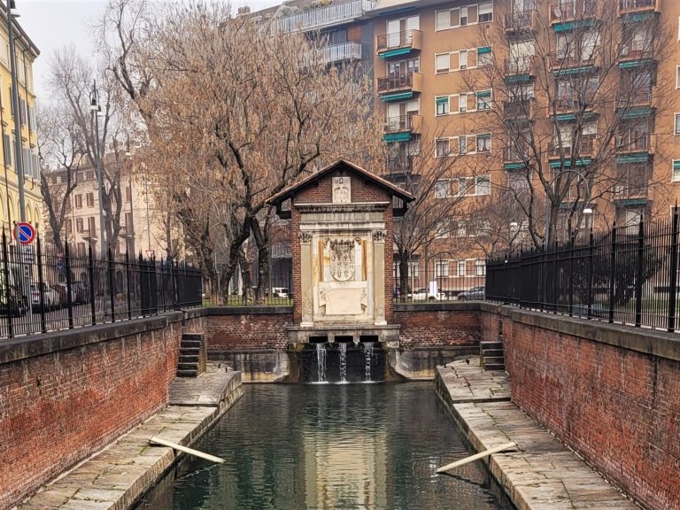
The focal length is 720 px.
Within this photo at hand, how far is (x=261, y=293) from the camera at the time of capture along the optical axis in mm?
27953

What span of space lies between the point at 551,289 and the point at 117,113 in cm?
2945

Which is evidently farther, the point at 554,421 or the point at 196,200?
the point at 196,200

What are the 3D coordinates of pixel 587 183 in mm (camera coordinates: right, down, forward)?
(8700, -2506, 25250)

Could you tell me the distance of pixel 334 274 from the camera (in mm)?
23000

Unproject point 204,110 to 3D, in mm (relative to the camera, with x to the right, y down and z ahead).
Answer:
(-4739, -5048, 25047)

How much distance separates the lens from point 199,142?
84.0ft

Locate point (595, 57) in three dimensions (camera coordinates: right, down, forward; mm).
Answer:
(9902, -7671, 27844)

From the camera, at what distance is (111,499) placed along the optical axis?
33.0 ft

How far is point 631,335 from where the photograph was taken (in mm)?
9438

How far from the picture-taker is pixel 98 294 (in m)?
14.3

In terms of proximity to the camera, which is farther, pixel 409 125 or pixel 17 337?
pixel 409 125

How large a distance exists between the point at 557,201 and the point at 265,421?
14595 mm

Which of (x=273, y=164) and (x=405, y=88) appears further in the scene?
(x=405, y=88)

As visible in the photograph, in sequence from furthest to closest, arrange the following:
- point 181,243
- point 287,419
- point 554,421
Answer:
point 181,243 > point 287,419 > point 554,421

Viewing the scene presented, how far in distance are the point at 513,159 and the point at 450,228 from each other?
214 inches

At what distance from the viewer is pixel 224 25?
26875mm

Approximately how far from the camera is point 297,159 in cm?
2775

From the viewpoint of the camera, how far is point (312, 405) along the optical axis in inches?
787

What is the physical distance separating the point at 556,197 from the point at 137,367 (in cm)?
1738

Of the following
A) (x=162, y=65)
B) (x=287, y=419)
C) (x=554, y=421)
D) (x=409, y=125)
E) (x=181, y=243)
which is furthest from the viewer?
(x=409, y=125)

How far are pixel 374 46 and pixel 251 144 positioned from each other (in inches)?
1149

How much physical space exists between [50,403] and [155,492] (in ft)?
8.24
